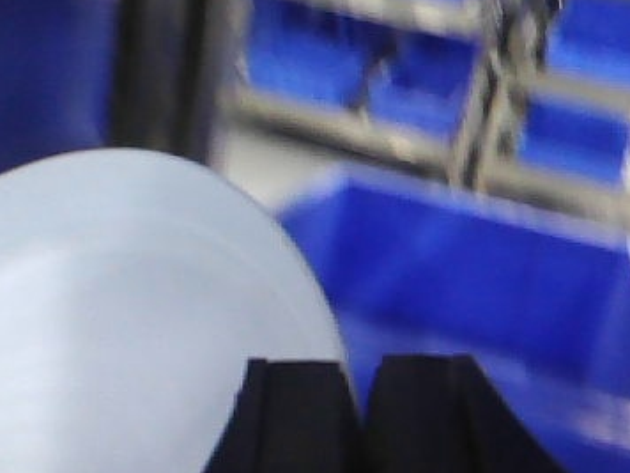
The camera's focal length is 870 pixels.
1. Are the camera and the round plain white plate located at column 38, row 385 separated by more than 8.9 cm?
yep
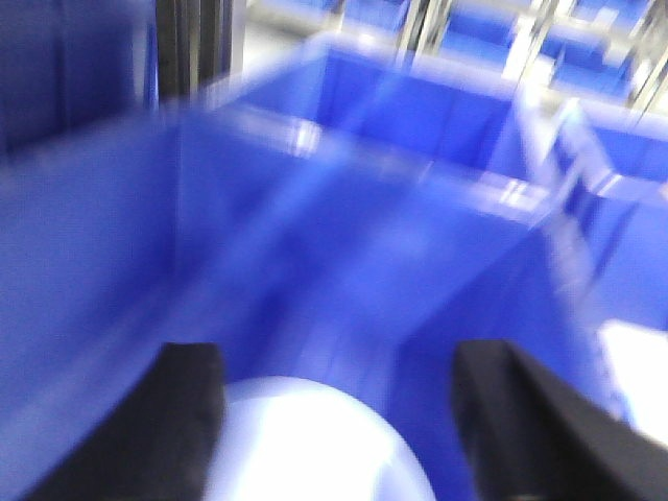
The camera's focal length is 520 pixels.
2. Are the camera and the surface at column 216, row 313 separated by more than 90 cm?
nope
